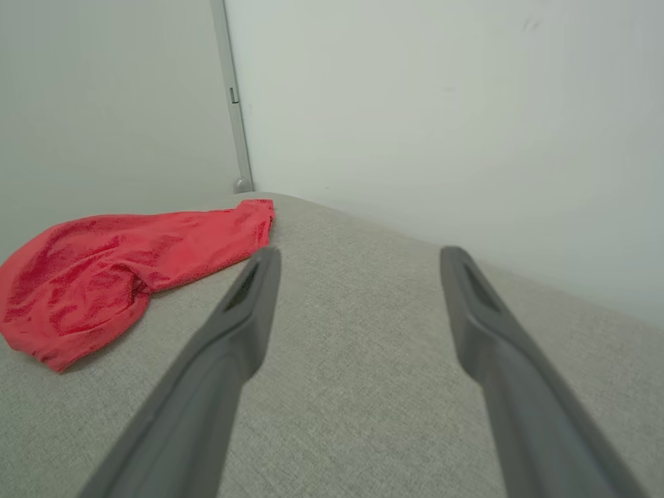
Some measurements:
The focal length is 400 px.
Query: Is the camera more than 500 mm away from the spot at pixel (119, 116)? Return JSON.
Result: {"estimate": true}
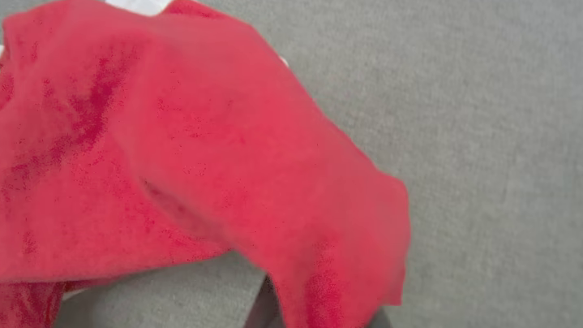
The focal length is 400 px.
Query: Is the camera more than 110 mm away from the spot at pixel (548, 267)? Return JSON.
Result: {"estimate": true}
